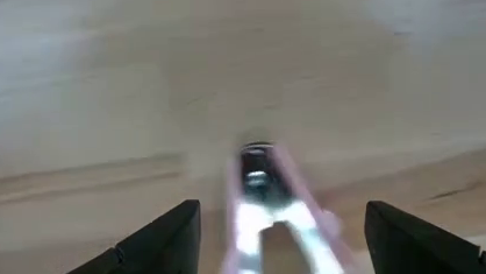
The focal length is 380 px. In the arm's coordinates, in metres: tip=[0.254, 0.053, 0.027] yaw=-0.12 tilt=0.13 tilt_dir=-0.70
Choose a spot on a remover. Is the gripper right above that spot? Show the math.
Remover: at (269, 223)
Where the gripper would land: (268, 180)
Gap right in the picture ≈ 0.000 m
Gap up in the picture ≈ -0.018 m
Picture right, in the arm's axes = (cos(yaw), sin(yaw)) = (cos(-0.12), sin(-0.12)) = (0.993, -0.120)
Picture up, in the arm's axes = (-sin(yaw), cos(yaw)) = (0.120, 0.993)
Move = gap right * picture right + gap up * picture up = 0.000 * (0.993, -0.120) + (-0.018) * (0.120, 0.993) = (-0.002, -0.018) m
New position = tip + move = (0.254, 0.053) + (-0.002, -0.018) = (0.252, 0.035) m
Length of the move = sqrt((-0.002)^2 + (-0.018)^2) = 0.018 m
Lined up (within 0.02 m)? 0.018 < 0.02, so yes
